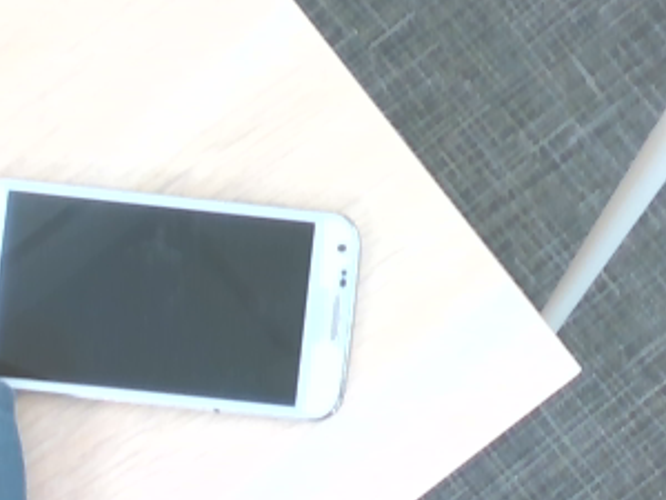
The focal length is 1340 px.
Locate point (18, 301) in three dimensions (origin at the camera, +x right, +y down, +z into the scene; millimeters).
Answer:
(-99, 16, 432)

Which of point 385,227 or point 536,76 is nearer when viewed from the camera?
point 385,227

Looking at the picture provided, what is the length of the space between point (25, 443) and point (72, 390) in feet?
0.079

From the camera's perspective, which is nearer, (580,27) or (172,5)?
(172,5)

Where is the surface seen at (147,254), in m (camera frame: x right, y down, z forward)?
(-0.059, 0.001, 0.431)

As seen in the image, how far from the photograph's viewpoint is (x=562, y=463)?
109.5 centimetres

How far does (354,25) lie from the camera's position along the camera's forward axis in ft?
3.675

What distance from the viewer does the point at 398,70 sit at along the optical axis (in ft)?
3.662

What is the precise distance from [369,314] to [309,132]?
62 mm

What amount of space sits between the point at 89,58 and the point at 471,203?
0.694 m

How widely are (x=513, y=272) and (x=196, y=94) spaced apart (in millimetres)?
695

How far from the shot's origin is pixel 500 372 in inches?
17.11

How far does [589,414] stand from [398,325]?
0.697m

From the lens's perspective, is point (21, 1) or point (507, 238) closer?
point (21, 1)

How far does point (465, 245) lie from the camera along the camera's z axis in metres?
0.437

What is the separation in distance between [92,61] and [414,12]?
0.703 metres

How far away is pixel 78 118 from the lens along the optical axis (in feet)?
1.450

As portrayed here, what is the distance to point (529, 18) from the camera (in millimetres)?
1110

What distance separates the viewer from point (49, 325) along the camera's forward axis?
1.416ft

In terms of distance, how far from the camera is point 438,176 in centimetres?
111.0

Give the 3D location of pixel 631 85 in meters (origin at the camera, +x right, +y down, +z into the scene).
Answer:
(0.247, -0.136, 1.103)
